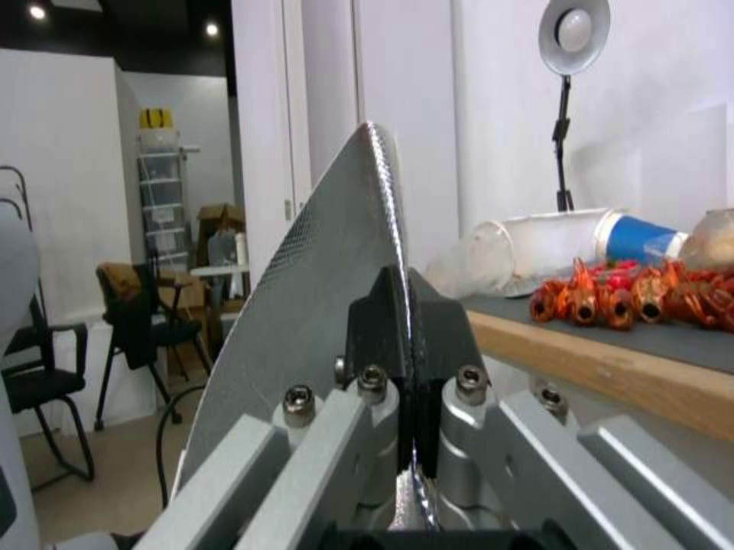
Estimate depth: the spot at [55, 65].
About 2.84 m from the camera.
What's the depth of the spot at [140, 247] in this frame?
Looks like 3.31 m.
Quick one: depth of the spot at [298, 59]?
It's 1.14 m away.
